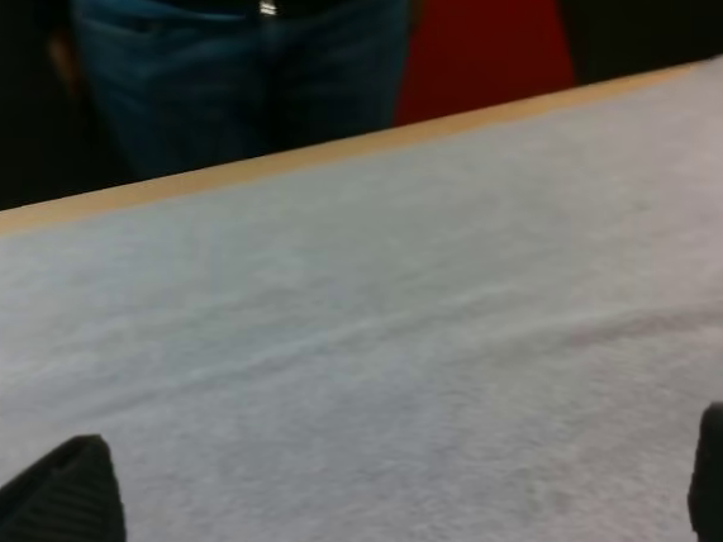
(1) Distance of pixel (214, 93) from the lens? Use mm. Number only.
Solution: 765
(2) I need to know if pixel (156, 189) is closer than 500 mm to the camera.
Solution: No.
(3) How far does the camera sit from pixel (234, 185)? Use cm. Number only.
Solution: 71.0
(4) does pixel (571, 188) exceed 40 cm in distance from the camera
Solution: Yes.
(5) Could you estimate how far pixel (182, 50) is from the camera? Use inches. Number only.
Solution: 29.2
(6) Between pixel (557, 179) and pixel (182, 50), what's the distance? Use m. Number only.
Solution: 0.369
